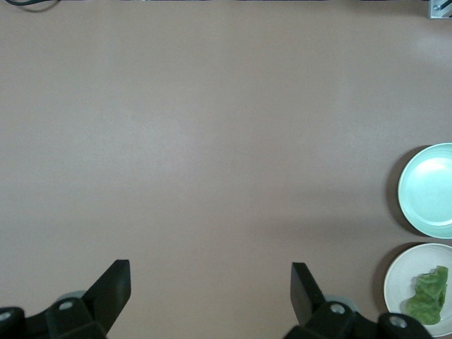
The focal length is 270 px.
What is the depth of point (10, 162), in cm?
59.8
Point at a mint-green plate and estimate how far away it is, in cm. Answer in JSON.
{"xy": [426, 178], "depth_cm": 57.4}
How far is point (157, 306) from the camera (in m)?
0.602
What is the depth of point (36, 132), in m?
0.595
